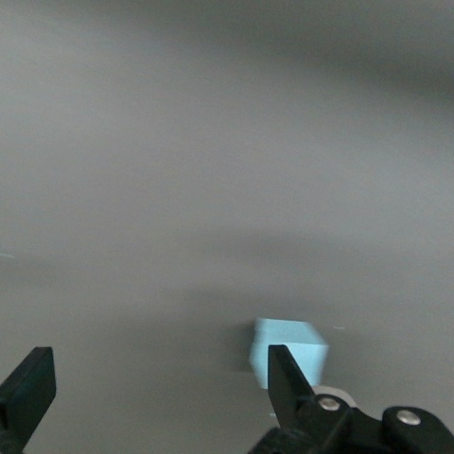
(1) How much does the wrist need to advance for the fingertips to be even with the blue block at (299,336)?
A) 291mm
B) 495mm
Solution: A)
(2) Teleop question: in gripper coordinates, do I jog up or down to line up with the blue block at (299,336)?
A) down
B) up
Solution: A)
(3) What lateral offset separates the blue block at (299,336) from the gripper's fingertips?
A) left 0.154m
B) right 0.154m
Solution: B)
